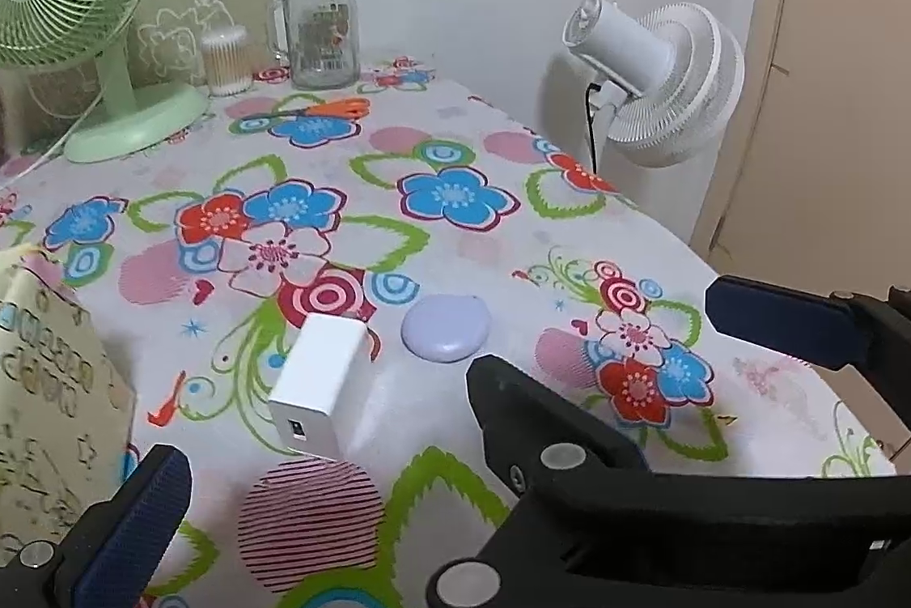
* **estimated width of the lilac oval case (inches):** 1.7
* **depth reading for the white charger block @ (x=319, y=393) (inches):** 6.9
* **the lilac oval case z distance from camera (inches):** 9.4
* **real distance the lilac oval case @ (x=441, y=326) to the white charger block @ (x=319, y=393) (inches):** 3.3
